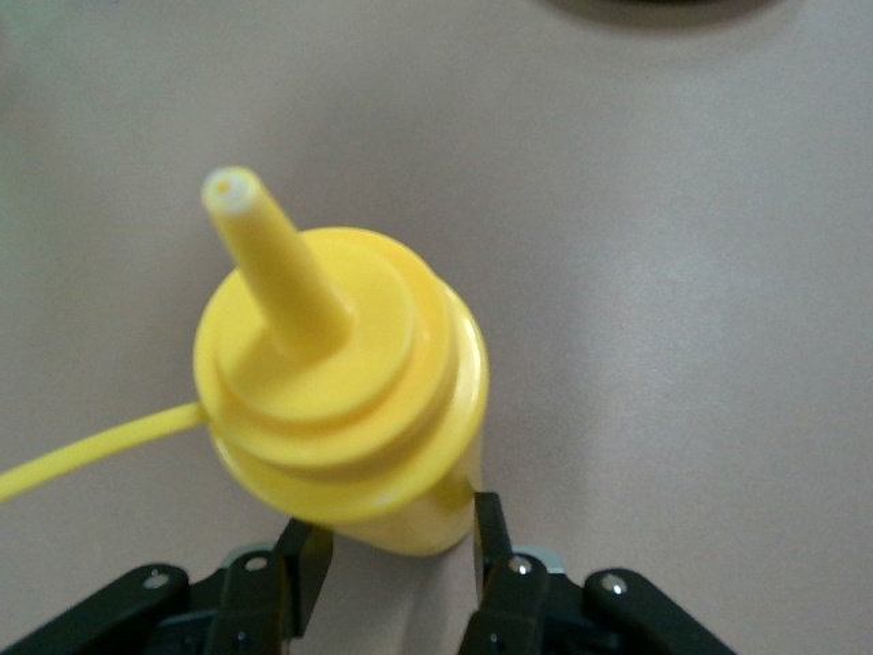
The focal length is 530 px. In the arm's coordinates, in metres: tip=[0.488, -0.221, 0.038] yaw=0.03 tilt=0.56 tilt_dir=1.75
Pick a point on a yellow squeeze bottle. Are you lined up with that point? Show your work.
Yellow squeeze bottle: at (341, 362)
Where the gripper would land: (405, 521)
Offset right in the picture ~ 0.004 m
Offset up in the picture ~ 0.018 m
Picture right, in the arm's axes = (cos(yaw), sin(yaw)) = (cos(0.03), sin(0.03)) = (1.000, 0.030)
Picture up, in the arm's axes = (-sin(yaw), cos(yaw)) = (-0.030, 1.000)
Move = offset right * picture right + offset up * picture up = 0.004 * (1.000, 0.030) + 0.018 * (-0.030, 1.000) = (0.003, 0.018) m
Target = tip + move = (0.488, -0.221) + (0.003, 0.018) = (0.491, -0.203) m
Distance to move = sqrt(0.003**2 + 0.018**2) = 0.018 m
Lined up (within 0.02 m)? 0.018 < 0.02, so yes
